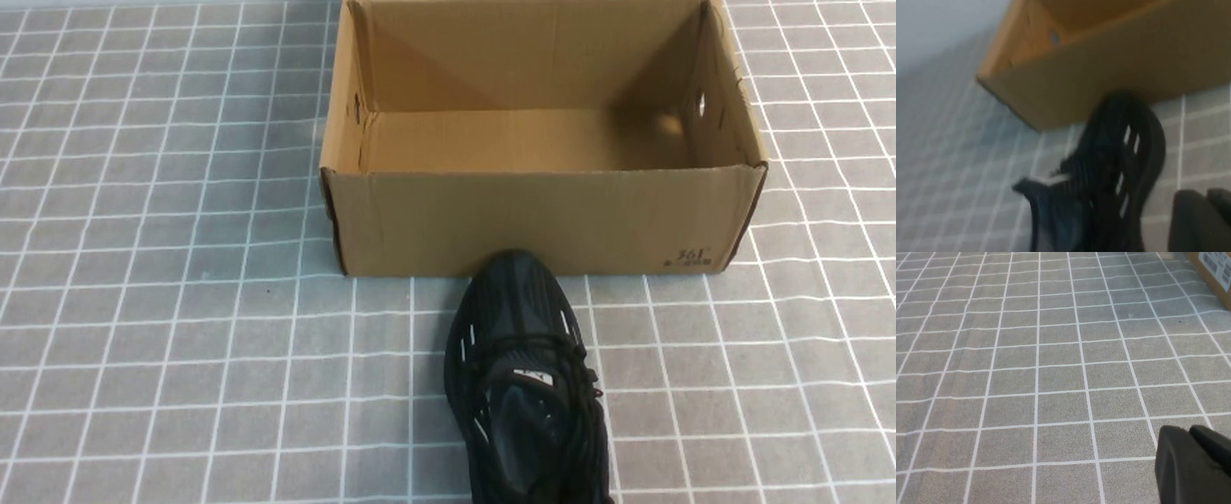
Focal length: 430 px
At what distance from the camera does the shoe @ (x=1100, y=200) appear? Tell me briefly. Measured from the camera, the shoe @ (x=1100, y=200) is 42.1 centimetres away.
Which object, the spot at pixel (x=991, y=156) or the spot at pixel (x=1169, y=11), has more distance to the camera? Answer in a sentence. Measured from the camera, the farther of the spot at pixel (x=991, y=156) and the spot at pixel (x=1169, y=11) is the spot at pixel (x=991, y=156).
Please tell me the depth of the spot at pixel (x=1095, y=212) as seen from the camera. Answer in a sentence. The distance between the lens and the spot at pixel (x=1095, y=212) is 41.8 centimetres.
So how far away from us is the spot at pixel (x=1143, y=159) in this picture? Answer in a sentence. The spot at pixel (x=1143, y=159) is at a depth of 40.8 centimetres.
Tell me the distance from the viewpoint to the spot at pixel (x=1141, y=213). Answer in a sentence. The camera sees the spot at pixel (x=1141, y=213) at a depth of 40.0 centimetres.
